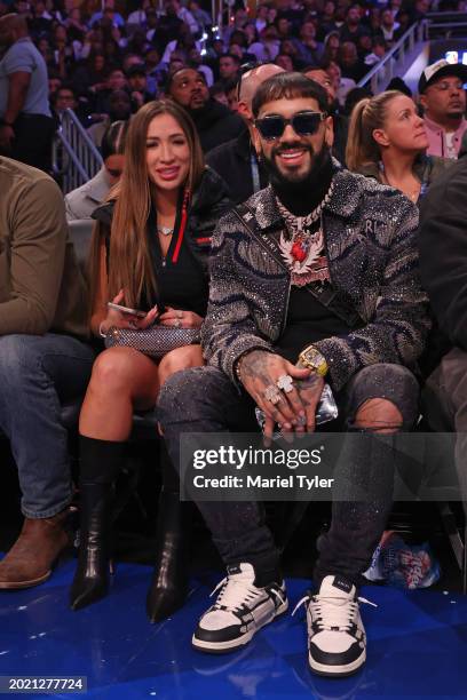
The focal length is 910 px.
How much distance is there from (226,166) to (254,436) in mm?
1794

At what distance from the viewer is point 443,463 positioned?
2.46 meters

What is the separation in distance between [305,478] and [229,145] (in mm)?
2006

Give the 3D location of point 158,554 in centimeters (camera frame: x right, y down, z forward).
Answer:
(-21, 58, 259)

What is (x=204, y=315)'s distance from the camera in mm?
3084

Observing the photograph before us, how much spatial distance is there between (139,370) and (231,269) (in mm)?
406

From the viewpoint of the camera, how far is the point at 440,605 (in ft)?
8.23

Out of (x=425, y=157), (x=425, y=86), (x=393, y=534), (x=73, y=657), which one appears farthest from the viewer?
(x=425, y=86)

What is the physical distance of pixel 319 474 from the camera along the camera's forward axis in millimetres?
2398

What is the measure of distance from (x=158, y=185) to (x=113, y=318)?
497mm

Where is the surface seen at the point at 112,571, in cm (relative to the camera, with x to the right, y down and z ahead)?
(-37, 68, 280)

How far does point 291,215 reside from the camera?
2.65 m

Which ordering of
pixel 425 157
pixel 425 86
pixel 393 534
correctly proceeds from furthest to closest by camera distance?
pixel 425 86
pixel 425 157
pixel 393 534

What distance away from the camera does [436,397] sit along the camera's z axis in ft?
8.09

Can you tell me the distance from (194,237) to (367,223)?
69 centimetres

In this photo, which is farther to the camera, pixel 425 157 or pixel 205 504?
pixel 425 157

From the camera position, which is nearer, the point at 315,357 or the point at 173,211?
the point at 315,357

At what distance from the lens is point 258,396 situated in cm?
235

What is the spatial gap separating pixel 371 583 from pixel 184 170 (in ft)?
4.82

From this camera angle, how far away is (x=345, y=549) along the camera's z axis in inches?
90.3

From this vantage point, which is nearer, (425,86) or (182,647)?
(182,647)

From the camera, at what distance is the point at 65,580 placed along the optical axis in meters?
2.76

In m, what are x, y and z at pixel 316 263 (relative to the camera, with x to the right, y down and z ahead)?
(0.24, -0.25, 2.61)
